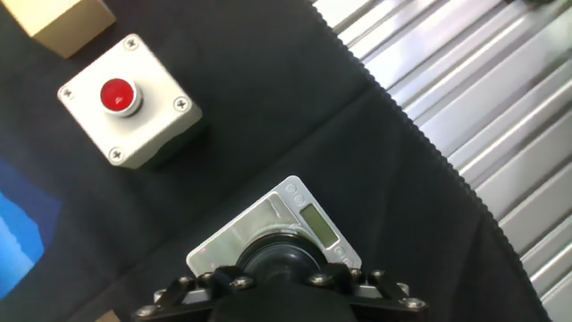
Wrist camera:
How far does the point at (311, 30) lie from the point of view of this shot? Report lengths in centimeters. 40.0 cm
Less than 70 cm from the camera: is that where the point at (89, 97) is? Return a boolean. true
From the camera, how far is the point at (515, 232)? Report lengths in centimeters. 39.0 cm
What is the depth value of the point at (331, 94)? Report lengths in centimeters. 39.5 cm
Range to the point at (469, 155)? Report lengths in centimeters. 39.5 cm
Need depth of the point at (470, 212) from the camera. Report lengths in centimeters. 38.6 cm
depth of the point at (486, 80)
Report lengths in centimeters. 40.3 cm
